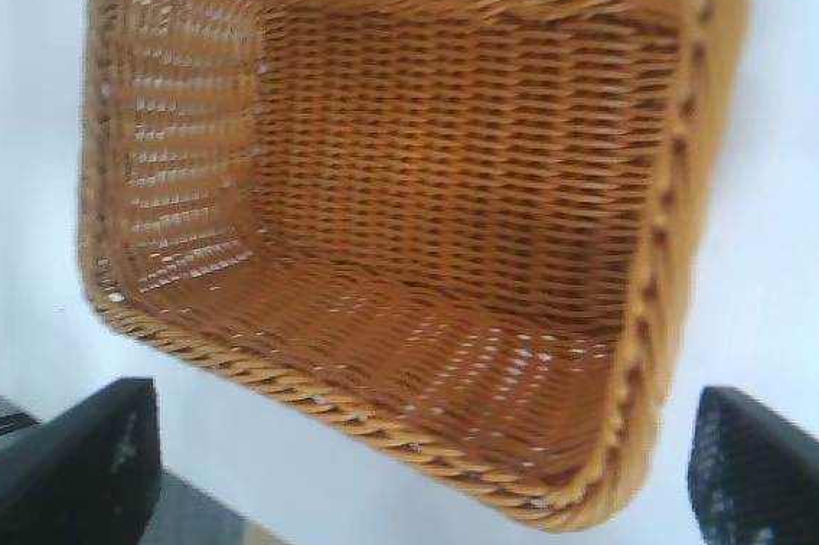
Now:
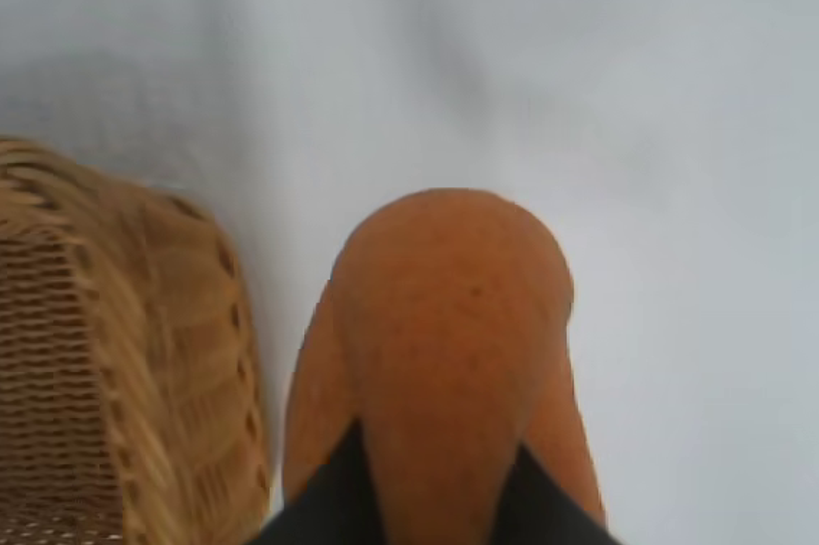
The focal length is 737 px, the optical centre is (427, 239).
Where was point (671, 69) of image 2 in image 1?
out of view
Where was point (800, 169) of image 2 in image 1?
out of view
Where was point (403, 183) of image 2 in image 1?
out of view
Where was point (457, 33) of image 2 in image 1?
out of view
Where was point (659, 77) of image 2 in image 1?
out of view
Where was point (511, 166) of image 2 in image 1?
out of view
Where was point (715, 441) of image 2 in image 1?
out of view
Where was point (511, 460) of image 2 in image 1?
on the gripper
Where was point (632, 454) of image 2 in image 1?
out of view
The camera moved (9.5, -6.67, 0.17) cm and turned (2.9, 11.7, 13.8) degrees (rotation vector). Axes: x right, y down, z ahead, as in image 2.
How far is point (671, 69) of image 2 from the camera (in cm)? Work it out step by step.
Match in image 1: out of view, so can't triangulate
Estimated depth ≈ 21.6 cm
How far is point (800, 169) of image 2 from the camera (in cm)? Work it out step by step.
Match in image 1: out of view, so can't triangulate
Estimated depth ≈ 21.0 cm
